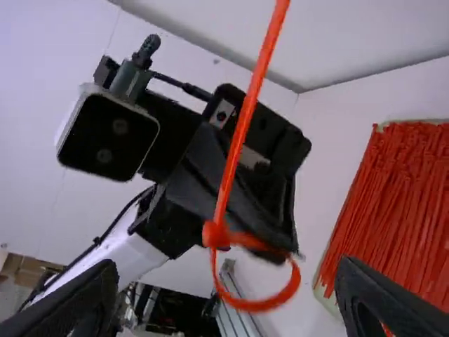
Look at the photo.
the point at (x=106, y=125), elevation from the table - 0.427 m
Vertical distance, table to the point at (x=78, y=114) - 0.440 m
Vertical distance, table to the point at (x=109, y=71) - 0.437 m
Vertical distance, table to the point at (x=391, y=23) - 0.093 m
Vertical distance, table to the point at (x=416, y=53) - 0.000 m
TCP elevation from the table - 0.364 m
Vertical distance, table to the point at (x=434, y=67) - 0.000 m
